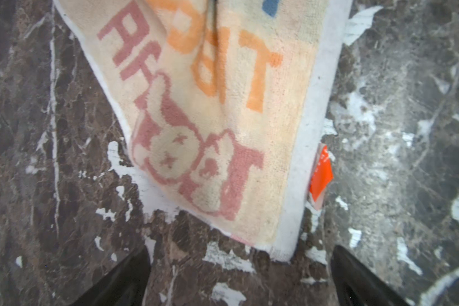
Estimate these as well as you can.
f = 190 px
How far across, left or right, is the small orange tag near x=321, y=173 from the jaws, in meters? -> 0.052 m right.
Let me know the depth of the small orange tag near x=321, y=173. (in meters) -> 0.114 m.
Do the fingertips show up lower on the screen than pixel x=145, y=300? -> No.
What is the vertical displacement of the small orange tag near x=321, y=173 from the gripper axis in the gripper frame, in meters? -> 0.024 m up.
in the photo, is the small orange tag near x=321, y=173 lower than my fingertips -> No.
